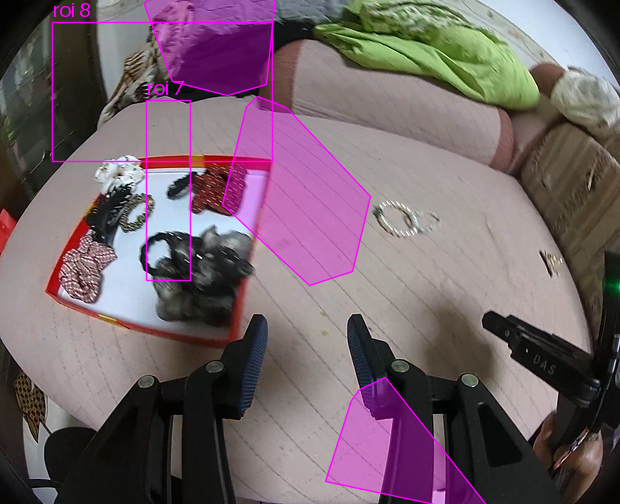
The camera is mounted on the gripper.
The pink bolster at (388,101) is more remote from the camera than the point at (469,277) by 209 mm.
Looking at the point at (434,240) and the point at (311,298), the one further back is the point at (434,240).
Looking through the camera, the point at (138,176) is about 294 mm away.
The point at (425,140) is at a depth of 544 mm.
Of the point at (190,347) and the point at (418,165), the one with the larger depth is the point at (418,165).
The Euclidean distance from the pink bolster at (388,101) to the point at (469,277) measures 478 mm.
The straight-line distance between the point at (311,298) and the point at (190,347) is 127 mm.
